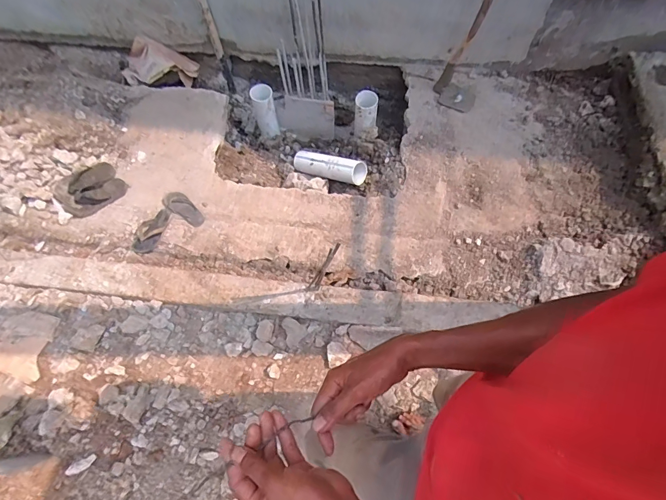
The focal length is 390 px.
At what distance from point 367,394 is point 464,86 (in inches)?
74.95

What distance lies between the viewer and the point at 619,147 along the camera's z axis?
1.784 metres

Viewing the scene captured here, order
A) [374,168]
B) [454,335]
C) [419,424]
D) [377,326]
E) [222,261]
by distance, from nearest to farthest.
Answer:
[454,335] < [419,424] < [377,326] < [222,261] < [374,168]

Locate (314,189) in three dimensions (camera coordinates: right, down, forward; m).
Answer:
(-0.083, -0.276, 1.769)

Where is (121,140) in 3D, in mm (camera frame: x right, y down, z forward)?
(-1028, -529, 1874)

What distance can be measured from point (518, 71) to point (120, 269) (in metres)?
2.108

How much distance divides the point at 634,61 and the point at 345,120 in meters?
1.450

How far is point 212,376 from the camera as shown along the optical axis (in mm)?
1383

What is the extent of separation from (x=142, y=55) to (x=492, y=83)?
1814mm

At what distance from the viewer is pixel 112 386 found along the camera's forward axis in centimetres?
135.0

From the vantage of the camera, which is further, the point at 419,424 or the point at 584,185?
the point at 584,185

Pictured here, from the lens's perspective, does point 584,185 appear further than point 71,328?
Yes

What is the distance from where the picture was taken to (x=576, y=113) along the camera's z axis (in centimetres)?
190.4

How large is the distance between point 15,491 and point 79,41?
2.198 meters

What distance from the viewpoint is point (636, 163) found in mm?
1680

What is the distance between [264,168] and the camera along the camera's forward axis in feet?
6.262

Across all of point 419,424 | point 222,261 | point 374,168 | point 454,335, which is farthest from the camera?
point 374,168

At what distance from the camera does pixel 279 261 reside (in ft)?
5.334

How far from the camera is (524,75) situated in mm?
1995

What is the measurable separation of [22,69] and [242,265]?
1829mm

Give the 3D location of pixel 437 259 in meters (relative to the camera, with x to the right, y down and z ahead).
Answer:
(0.437, 0.038, 1.607)

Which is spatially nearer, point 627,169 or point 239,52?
point 627,169

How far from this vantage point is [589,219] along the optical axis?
1.671m
